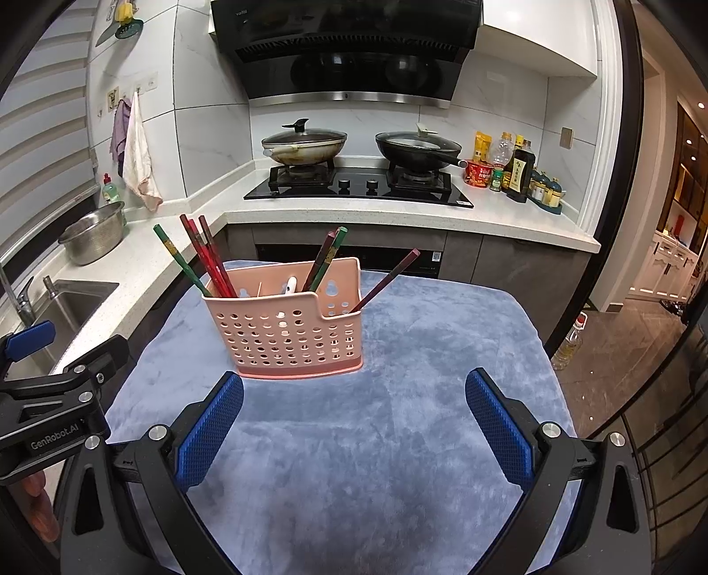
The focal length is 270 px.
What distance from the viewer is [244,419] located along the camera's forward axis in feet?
1.012

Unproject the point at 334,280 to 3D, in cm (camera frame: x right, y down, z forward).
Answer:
(-2.7, -2.1, 35.1)

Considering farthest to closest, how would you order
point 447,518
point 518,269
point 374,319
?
point 518,269
point 374,319
point 447,518

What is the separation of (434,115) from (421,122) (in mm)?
76

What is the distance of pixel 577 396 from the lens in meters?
1.085

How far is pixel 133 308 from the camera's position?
0.403m

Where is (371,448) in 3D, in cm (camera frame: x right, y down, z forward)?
(1.8, 17.5, 28.3)

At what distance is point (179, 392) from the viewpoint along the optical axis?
1.077 feet

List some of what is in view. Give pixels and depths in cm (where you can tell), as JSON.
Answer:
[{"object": "blue cloth-covered table", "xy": [398, 425], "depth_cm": 30.5}, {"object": "pink perforated utensil basket", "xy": [292, 330], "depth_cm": 31.2}, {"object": "white spoon handle", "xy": [291, 285]}]

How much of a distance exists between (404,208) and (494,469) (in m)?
0.690

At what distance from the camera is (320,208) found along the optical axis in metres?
0.743

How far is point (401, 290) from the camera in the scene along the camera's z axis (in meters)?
0.524

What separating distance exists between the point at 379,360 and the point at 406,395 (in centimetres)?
7.2

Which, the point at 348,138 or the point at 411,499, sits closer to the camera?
the point at 411,499

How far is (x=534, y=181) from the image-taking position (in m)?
0.963

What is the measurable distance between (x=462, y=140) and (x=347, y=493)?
136.5 cm

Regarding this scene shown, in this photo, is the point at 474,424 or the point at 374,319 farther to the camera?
the point at 374,319

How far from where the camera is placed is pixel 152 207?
2.335 ft
